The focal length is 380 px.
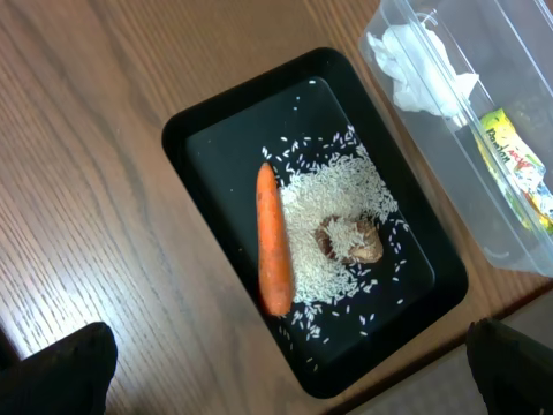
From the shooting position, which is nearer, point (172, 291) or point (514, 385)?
point (514, 385)

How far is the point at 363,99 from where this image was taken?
0.354 metres

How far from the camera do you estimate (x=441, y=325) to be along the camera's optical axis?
0.377 m

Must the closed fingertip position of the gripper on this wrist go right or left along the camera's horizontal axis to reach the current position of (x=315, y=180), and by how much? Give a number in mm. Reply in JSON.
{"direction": "right", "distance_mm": 35}

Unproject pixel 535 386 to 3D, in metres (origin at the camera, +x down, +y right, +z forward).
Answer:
(0.035, 0.050, 0.069)

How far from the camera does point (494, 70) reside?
392 millimetres

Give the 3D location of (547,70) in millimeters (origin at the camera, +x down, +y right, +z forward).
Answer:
(-133, 264, 349)

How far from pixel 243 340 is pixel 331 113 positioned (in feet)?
0.770

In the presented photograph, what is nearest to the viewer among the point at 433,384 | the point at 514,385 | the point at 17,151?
the point at 514,385

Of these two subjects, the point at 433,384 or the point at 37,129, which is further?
the point at 433,384

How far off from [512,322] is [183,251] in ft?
1.155

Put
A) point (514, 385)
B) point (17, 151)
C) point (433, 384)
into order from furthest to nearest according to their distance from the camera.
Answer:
point (433, 384), point (17, 151), point (514, 385)

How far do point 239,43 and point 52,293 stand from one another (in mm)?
281

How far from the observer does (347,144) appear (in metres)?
0.376

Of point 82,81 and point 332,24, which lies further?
point 332,24

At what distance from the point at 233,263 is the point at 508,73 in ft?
1.130

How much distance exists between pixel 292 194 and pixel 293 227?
3.2 centimetres

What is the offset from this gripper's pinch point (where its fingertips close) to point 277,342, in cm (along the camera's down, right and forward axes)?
(9.0, -0.3, 24.6)

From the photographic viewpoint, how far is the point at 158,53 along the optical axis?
352 millimetres

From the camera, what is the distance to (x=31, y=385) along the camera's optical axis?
0.222 feet

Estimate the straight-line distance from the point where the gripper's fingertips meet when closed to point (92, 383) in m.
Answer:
0.047

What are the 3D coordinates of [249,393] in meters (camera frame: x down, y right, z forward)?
(0.167, -0.024, 0.336)

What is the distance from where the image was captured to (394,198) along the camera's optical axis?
1.239 ft

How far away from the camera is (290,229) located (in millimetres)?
351

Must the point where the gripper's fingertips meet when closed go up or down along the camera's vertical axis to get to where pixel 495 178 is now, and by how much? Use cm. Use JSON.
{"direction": "up", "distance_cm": 5.9}

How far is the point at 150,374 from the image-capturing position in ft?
1.062

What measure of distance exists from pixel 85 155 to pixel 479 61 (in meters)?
0.412
